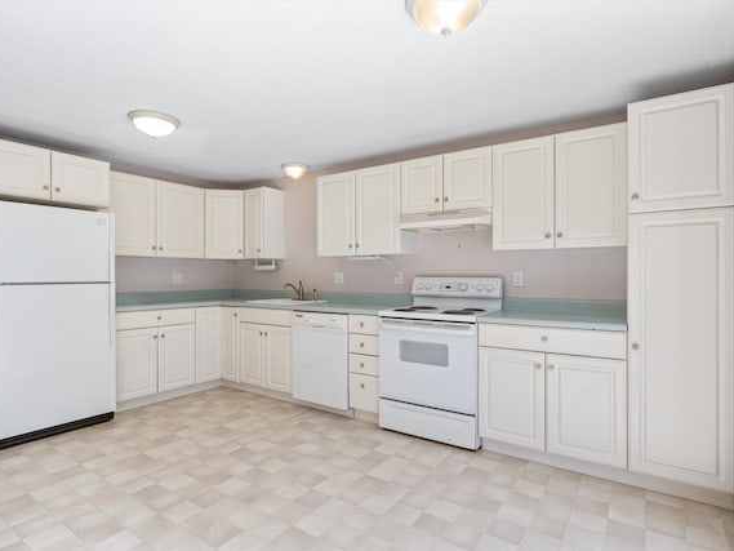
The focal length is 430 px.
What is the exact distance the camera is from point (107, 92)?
2.49 meters

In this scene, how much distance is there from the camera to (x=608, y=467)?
96.8 inches

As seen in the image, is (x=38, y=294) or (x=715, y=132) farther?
(x=38, y=294)

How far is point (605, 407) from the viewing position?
241 cm

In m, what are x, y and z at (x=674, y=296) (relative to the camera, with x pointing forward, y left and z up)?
(2.23, -1.57, -0.11)

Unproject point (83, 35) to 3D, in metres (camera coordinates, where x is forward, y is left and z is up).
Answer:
(1.90, 1.25, 1.06)

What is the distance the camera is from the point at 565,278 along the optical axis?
120 inches

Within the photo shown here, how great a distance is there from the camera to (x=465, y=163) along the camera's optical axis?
3.14m

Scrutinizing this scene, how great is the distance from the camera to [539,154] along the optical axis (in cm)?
283

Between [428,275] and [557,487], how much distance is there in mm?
1817

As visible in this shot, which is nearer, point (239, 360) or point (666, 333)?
point (666, 333)

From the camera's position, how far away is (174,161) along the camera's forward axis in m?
4.04

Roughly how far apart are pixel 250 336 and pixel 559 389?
2725mm

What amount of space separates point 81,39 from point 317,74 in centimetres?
108

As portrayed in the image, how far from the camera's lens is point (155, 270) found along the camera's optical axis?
14.4 feet

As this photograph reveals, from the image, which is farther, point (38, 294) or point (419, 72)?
point (38, 294)

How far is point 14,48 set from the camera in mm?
2007

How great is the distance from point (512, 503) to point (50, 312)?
10.4 feet

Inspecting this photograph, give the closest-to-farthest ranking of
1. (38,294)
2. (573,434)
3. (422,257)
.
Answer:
(573,434), (38,294), (422,257)

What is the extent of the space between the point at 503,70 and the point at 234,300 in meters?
3.79

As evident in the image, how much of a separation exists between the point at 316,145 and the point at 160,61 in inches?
60.2

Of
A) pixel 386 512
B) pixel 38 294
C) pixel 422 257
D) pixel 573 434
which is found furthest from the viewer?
pixel 422 257

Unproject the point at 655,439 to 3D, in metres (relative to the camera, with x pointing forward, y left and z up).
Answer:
(2.27, -1.50, -0.85)
